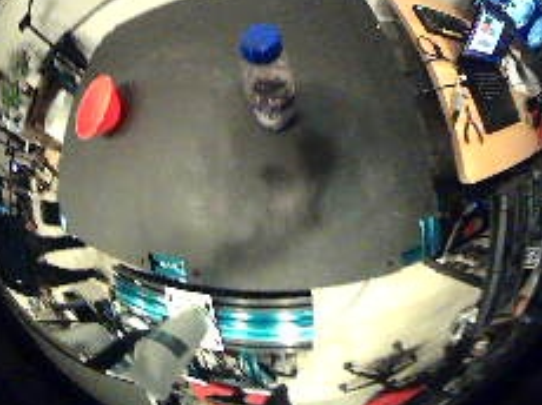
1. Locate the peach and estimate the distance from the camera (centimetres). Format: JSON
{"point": null, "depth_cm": null}
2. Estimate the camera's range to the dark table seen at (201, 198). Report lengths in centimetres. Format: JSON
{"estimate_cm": 34}
